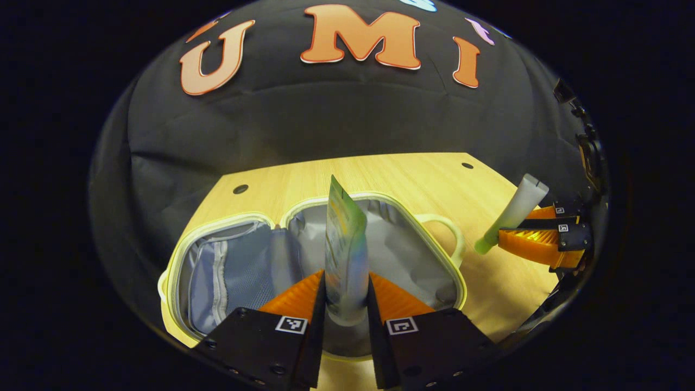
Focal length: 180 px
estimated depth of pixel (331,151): 15.9 in
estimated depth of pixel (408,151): 17.4 in
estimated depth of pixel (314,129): 13.6 in
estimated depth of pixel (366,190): 12.5 in
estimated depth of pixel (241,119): 11.7 in
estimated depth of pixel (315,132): 13.9 in
